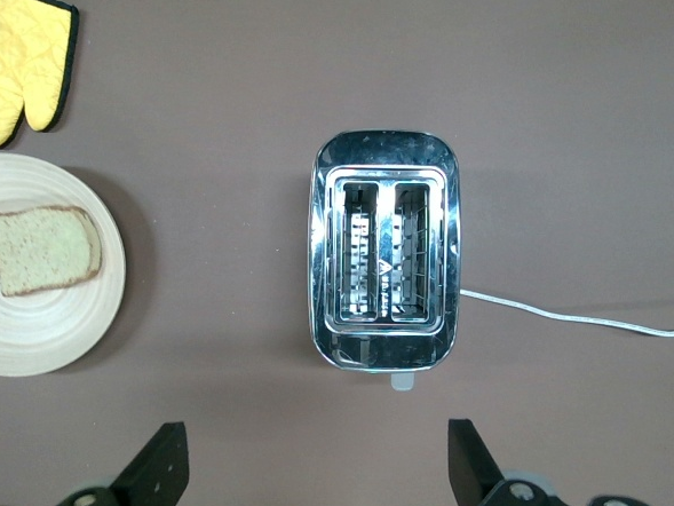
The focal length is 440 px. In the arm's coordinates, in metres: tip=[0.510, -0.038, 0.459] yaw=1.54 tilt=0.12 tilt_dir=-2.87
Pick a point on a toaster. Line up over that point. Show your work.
Toaster: at (383, 267)
Where the gripper would land: (344, 327)
Gap right in the picture ~ 0.040 m
Gap up in the picture ~ 0.059 m
Picture right, in the arm's axes = (cos(yaw), sin(yaw)) = (cos(1.54), sin(1.54)) = (0.031, 1.000)
Picture up, in the arm's axes = (-sin(yaw), cos(yaw)) = (-1.000, 0.031)
Move = gap right * picture right + gap up * picture up = 0.040 * (0.031, 1.000) + 0.059 * (-1.000, 0.031) = (-0.058, 0.042) m
New position = tip + move = (0.510, -0.038) + (-0.058, 0.042) = (0.452, 0.004) m
Distance to move = sqrt((-0.058)**2 + 0.042**2) = 0.072 m
Lined up to begin with (within 0.02 m)? 0.072 >= 0.02, so no
